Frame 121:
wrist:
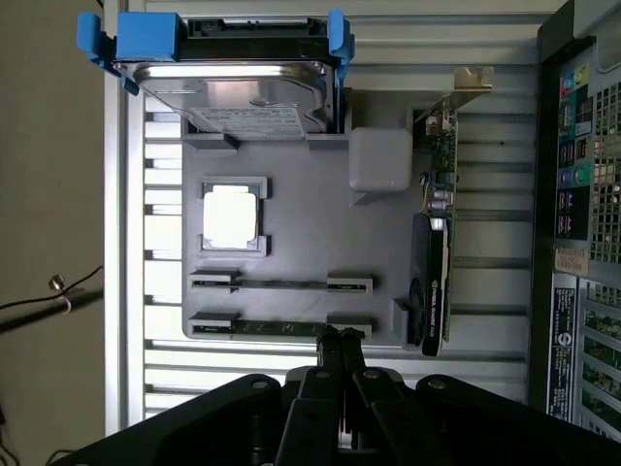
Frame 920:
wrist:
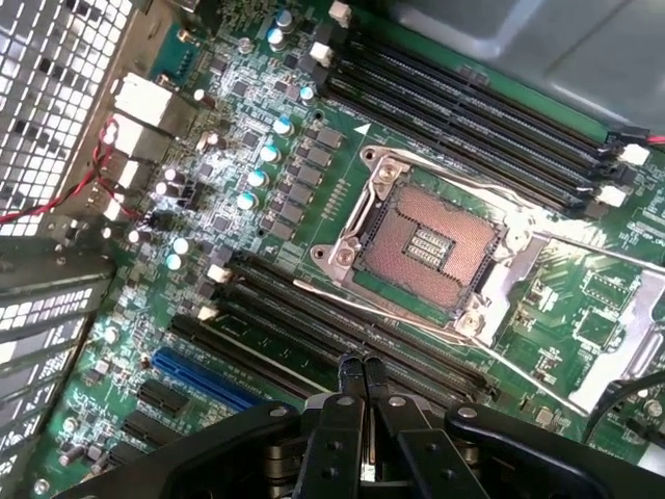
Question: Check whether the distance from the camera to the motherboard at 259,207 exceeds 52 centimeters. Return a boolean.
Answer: false

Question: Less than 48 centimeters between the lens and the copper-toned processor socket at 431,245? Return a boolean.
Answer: true

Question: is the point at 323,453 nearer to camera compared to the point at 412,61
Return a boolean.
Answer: true

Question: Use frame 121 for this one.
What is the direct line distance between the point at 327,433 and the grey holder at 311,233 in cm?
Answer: 24.1

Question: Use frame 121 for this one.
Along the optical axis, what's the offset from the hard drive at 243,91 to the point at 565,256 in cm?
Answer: 9.0

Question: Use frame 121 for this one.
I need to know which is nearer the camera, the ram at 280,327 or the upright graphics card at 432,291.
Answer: upright graphics card

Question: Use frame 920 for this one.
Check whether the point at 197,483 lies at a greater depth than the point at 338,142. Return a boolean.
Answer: false

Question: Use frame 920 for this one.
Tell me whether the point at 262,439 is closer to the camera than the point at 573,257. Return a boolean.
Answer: true

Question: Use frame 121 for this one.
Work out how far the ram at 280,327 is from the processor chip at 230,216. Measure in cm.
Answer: 9.8

